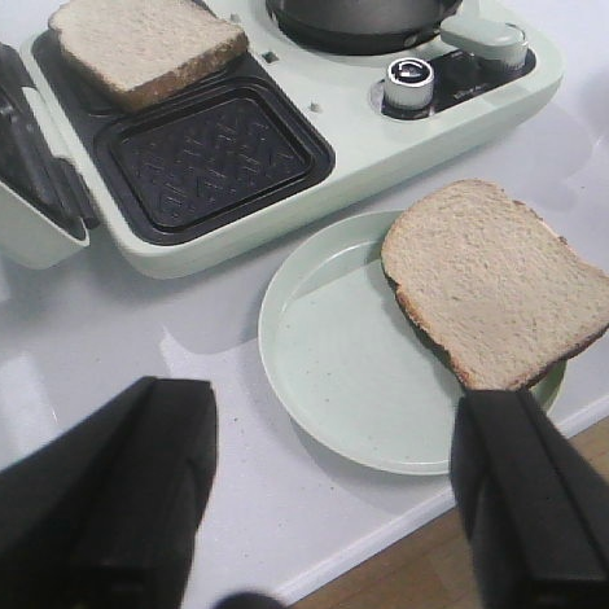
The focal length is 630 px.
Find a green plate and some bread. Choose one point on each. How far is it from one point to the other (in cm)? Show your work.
Green plate: at (349, 368), depth ≈ 38.6 cm
Bread: at (482, 275), depth ≈ 39.3 cm
Difference across the image ≈ 10.0 cm
Depth difference = 39.3 − 38.6 = 0.7 cm
Distance = √(difference across the image² + depth difference²) = √(10.0² + 0.7²) = 10.0 cm
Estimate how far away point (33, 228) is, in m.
0.30
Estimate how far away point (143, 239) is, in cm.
37.5
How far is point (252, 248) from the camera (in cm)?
41.1
